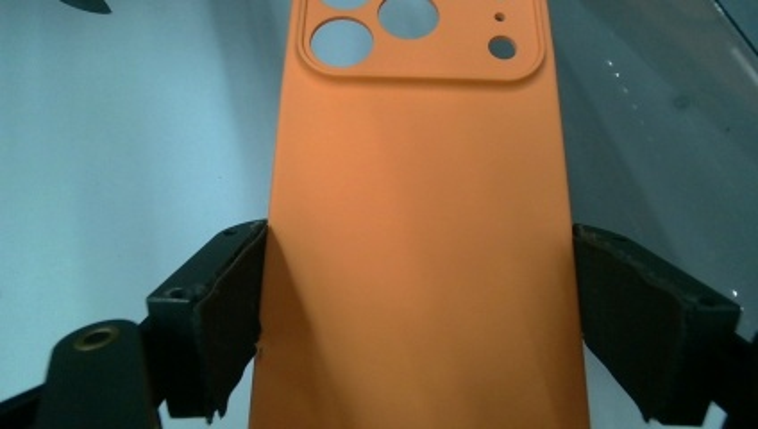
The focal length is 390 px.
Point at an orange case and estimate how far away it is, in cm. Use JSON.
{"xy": [419, 310], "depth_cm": 8.0}
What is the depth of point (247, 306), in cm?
7.6
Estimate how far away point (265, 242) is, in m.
0.084
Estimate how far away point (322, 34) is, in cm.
20.0
